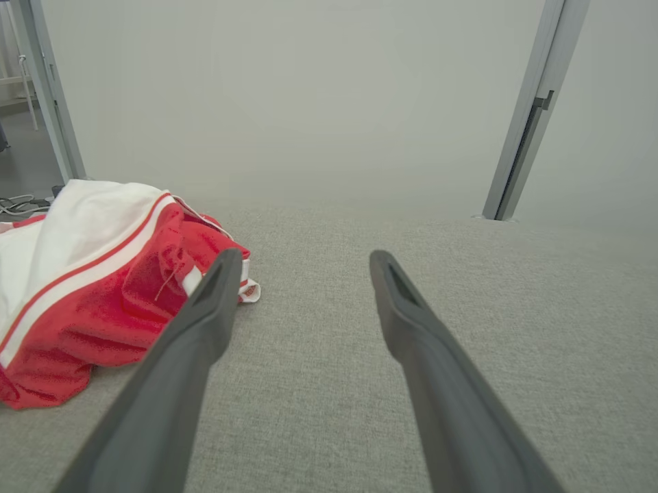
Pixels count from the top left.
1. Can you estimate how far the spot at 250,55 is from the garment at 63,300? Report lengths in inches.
Roughly 24.3 inches in a straight line.
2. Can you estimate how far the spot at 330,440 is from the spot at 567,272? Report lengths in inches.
Roughly 11.3 inches in a straight line.
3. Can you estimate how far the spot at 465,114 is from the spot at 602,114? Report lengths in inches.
Roughly 9.5 inches in a straight line.
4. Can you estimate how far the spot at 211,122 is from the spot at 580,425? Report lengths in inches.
Roughly 30.1 inches in a straight line.
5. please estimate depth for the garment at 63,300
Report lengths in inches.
Approximately 7.3 inches.
